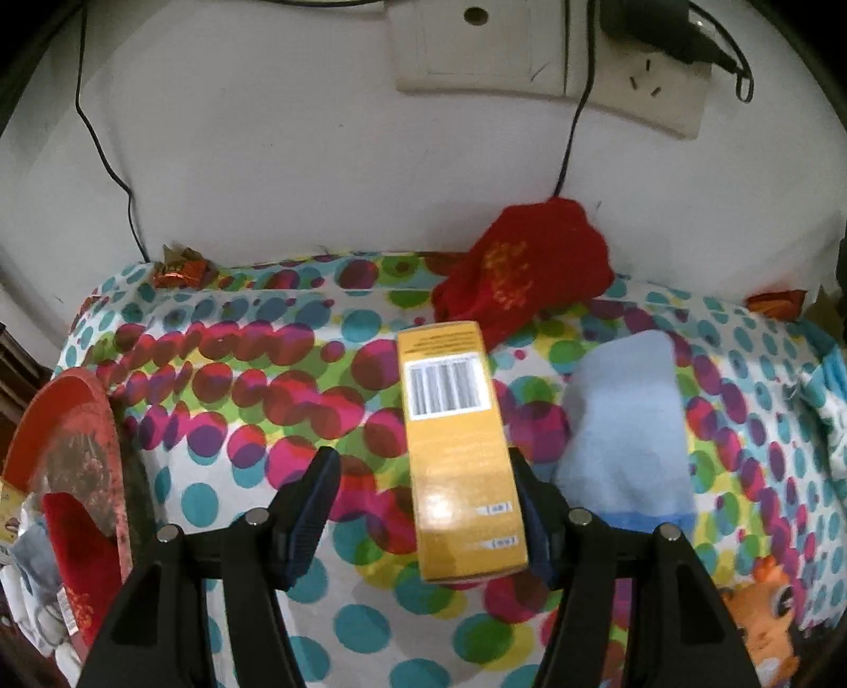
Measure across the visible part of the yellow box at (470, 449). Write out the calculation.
Actual size ≈ 2.9 cm
Edge pixels: (409, 456), (506, 446)
Size in pixels = √((506 - 409)² + (456 - 446)²) = 98 px
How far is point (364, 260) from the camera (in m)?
0.215
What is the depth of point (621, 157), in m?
0.127
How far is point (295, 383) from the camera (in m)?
0.169
